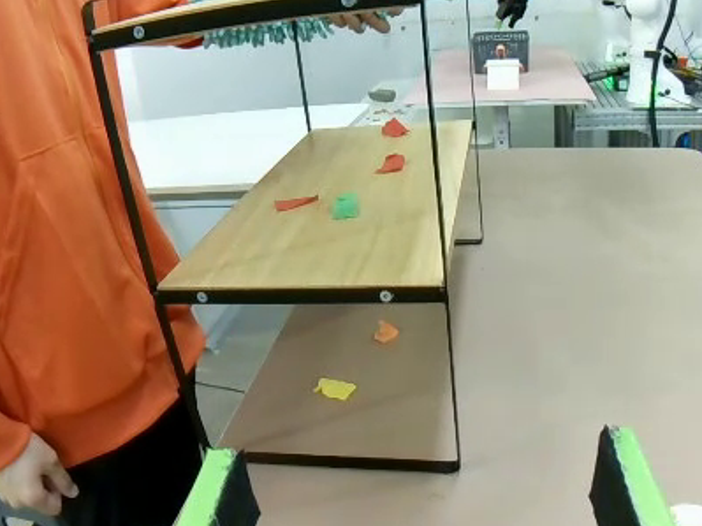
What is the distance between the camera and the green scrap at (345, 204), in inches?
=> 20.3 in
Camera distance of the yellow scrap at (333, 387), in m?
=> 0.566 m
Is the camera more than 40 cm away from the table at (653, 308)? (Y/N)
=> Y
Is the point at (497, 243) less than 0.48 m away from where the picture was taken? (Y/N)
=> N
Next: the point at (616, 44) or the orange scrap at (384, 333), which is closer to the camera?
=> the orange scrap at (384, 333)
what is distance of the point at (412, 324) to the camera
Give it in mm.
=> 648 mm
